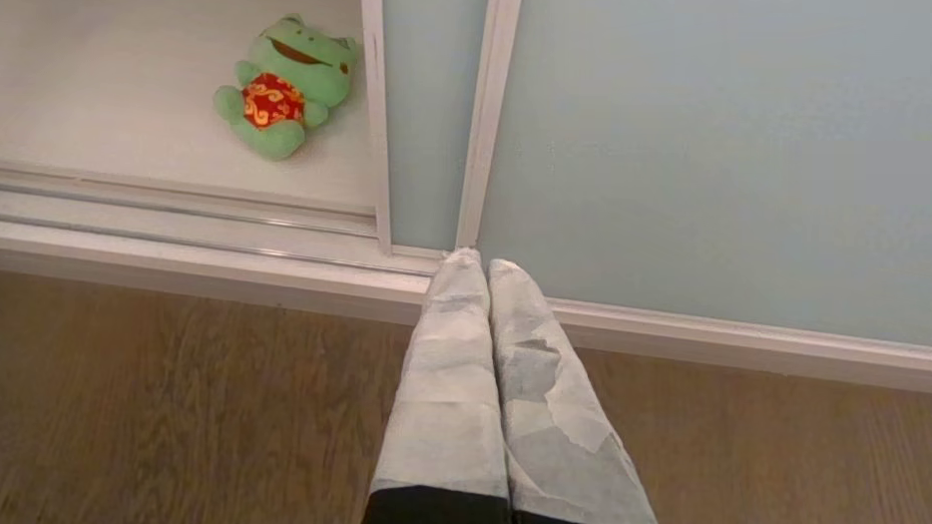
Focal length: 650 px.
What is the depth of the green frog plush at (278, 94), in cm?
76.6
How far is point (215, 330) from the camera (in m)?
0.753
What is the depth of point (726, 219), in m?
0.539
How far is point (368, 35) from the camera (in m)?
0.457
